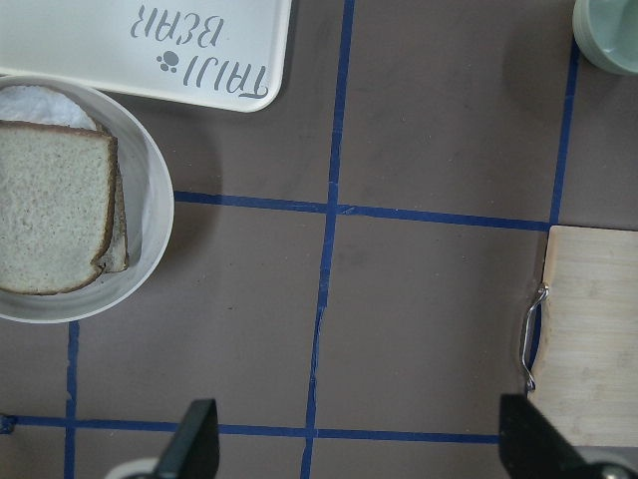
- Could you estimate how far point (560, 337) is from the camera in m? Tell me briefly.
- 0.492 meters or so.
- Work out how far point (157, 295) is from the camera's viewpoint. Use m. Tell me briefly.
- 0.464 meters or so.
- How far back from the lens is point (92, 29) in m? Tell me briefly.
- Around 0.430 meters.
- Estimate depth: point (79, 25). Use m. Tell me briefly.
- I'd say 0.428 meters.
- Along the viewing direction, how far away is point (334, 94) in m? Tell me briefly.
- Roughly 0.456 meters from the viewpoint.
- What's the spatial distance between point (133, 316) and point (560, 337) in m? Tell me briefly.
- Around 0.445 meters.
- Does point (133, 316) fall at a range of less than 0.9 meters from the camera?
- yes
